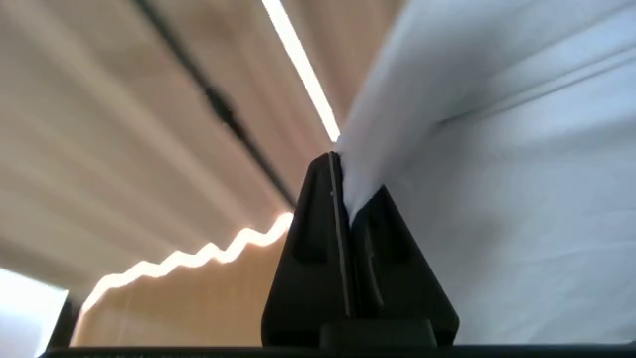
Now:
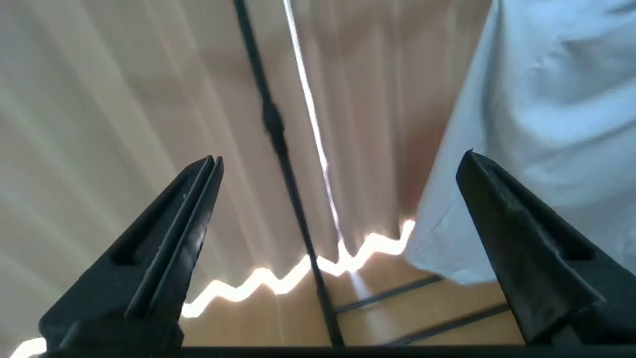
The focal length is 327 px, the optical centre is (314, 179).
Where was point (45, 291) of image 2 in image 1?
[107, 238]
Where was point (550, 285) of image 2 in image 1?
on the gripper
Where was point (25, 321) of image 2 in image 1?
[102, 258]
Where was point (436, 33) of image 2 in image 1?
out of view
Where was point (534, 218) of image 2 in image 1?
on the gripper
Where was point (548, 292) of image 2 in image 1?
on the gripper
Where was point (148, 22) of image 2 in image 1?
out of view
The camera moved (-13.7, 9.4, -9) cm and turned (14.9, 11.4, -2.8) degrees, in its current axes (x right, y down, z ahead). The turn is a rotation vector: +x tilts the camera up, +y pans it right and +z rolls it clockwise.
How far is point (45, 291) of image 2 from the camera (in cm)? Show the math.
Match in image 1: (107, 238)
Lens distortion: small
Corrected for the turn = (107, 238) rotated by (-14.9, -11.4, 2.8) degrees = (-32, 337)
Parallax in x = -32 - 45 = -77 px
Pixels from centre = -32 - 314 = -346 px
Depth = (focal length * move right - pixels from centre * move ahead) / parallax = (327 * (-13.7) - (-346) * (-9)) / (-77) = (-4479.9 - 3114) / (-77) = -7593.9 / (-77) = 98.6 cm
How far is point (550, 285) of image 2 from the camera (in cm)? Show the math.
Match in image 1: it moves with the camera, so can't triangulate
Estimated depth: about 10.3 cm
